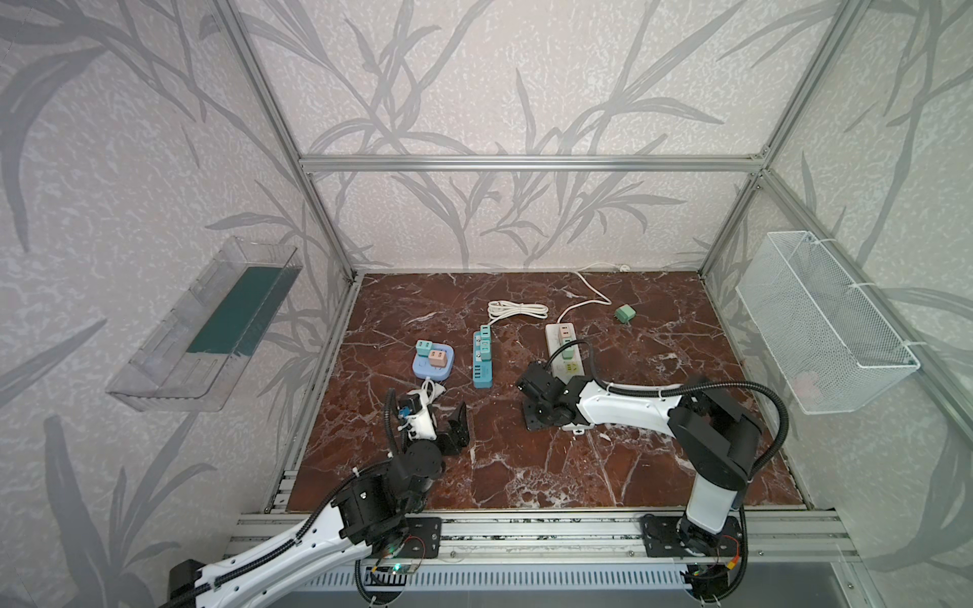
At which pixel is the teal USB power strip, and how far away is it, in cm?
(482, 340), 98.6 cm
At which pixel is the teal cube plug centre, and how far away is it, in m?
(423, 347), 0.973 m
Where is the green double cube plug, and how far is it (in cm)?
(625, 313), 110.7 cm
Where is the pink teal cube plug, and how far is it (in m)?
(566, 330), 1.003 m
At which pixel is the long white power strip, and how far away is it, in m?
(564, 356), 0.997 m
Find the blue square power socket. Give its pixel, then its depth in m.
(421, 368), 0.988 m
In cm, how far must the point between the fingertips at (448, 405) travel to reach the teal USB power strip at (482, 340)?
23.9
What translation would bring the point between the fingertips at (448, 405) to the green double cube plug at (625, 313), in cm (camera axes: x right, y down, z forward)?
46.8, -18.6, 32.3
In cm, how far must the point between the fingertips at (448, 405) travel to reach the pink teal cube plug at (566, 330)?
38.2
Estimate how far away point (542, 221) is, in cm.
114.7
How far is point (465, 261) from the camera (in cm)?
127.5
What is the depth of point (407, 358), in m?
1.040
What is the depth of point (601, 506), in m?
0.803
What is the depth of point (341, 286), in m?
1.261
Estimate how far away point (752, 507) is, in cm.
79.8
